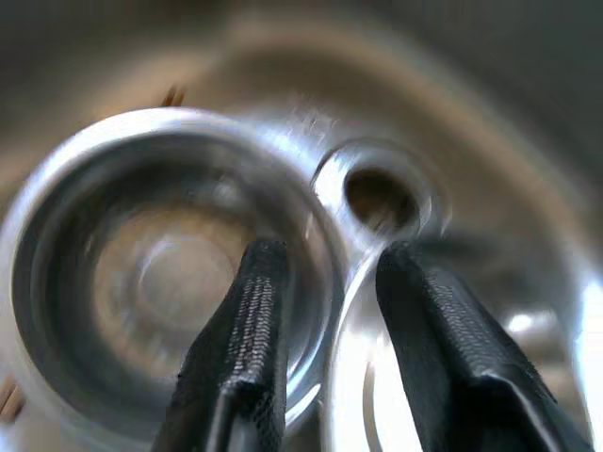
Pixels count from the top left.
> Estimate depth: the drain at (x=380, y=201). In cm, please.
Around 28.4 cm.
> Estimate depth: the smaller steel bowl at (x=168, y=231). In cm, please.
Around 22.7 cm.
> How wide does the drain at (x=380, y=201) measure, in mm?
54 mm wide.
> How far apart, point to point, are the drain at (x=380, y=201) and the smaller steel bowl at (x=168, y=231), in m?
0.150 m
